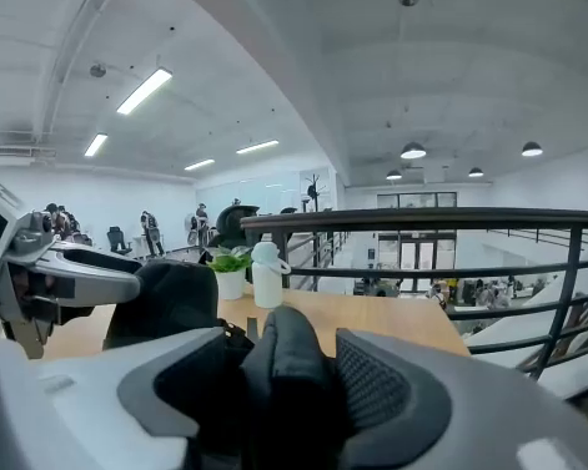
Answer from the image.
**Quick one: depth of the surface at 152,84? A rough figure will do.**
Approximately 1.59 m

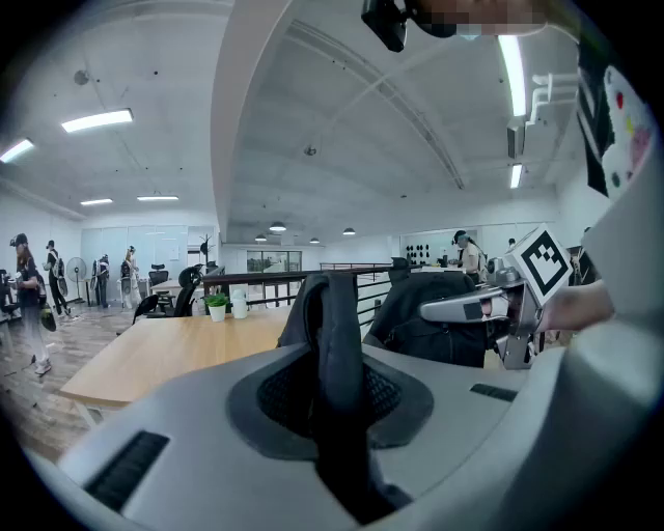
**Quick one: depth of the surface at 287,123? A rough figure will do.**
Approximately 2.28 m

